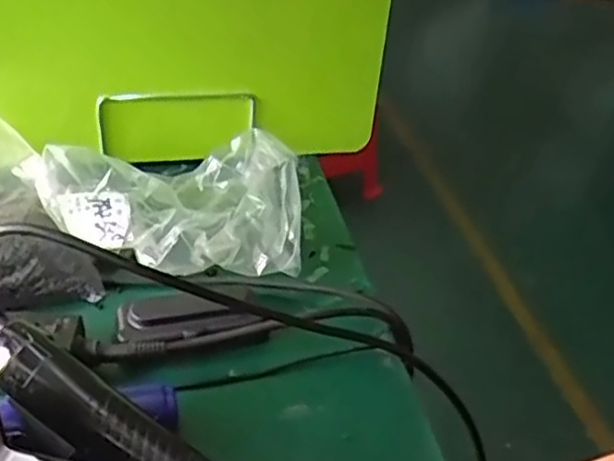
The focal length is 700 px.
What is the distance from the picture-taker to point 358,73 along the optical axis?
0.68 metres

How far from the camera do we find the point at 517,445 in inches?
53.62

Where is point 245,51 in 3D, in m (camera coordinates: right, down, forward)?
(-0.062, -0.181, 0.705)

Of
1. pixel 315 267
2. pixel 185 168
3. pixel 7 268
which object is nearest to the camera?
pixel 7 268

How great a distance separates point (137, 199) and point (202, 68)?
0.763 ft

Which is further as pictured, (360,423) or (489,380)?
(489,380)

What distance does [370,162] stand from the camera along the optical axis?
1.72m

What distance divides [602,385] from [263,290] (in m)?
1.43

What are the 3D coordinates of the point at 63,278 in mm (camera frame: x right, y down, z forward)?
(-185, 36, 525)

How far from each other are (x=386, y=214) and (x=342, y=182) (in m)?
0.14

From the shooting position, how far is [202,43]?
2.345ft

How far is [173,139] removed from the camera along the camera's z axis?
68.0 centimetres

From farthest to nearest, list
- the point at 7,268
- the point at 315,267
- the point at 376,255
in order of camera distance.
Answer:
the point at 376,255
the point at 315,267
the point at 7,268

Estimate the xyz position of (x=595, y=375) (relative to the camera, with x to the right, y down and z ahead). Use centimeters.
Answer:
(71.1, 35.6, 172.0)

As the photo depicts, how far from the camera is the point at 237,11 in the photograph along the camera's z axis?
0.68 metres

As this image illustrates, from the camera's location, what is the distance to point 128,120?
66.0cm

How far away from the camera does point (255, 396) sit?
1.536ft

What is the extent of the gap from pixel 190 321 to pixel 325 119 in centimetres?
30.7

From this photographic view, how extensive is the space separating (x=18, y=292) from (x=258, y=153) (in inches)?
9.84

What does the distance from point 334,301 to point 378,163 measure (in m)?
1.23

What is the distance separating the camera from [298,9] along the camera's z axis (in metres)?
0.66

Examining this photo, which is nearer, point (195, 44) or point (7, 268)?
point (7, 268)
